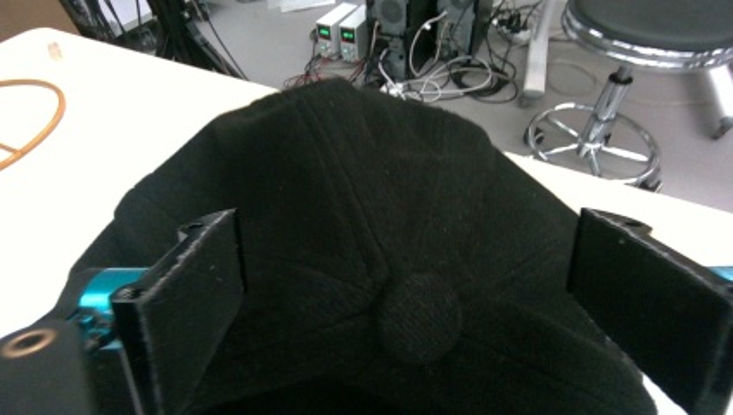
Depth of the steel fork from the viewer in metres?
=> I can't find the steel fork in this picture.
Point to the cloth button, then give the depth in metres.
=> 415,315, 0.079 meters
